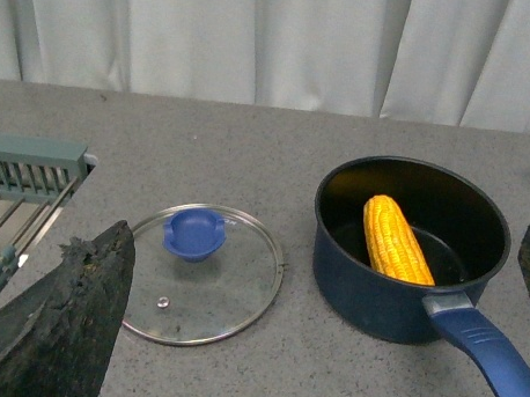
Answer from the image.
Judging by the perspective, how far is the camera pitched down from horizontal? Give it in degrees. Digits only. 39
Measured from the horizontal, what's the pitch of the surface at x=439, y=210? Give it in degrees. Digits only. 84
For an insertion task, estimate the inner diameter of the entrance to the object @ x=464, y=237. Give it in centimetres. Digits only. 16.4
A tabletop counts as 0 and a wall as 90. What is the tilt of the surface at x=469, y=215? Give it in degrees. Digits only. 82
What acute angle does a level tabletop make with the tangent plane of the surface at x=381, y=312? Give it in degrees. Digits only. 85
